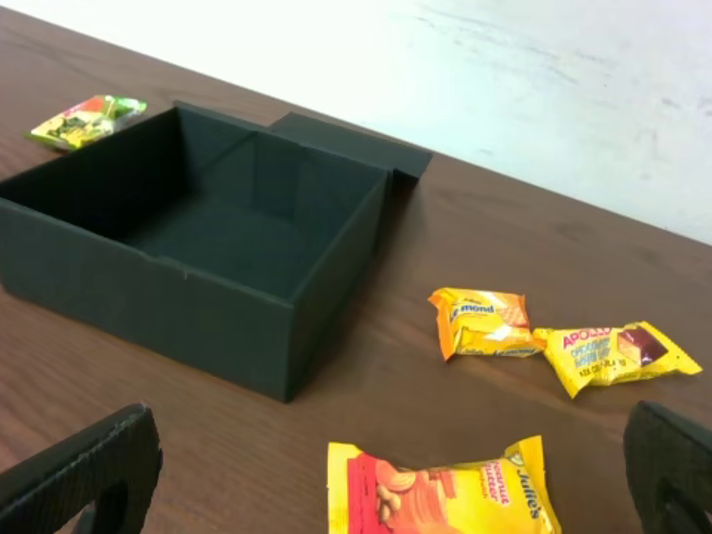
- What's the distance from my viewpoint to the yellow-and-red packet at (482,497) in inches? Digits only.
= 9.0
- What's the distance from my viewpoint to the yellow snack packet at (598,356) in inches? Digits only.
= 13.2
- What's the distance from my viewpoint to the box at (186,235) in inches? Digits only.
= 15.5
- The yellow-and-red packet at (482,497): lateral and vertical shift needed to align the TCP in inches? Digits only. Use signs: + is right and up.
= (1.8, -4.9)
- How far does the yellow snack packet at (598,356) sit to either side of the jaws in inches? Digits only. Count right as positive.
= 5.8
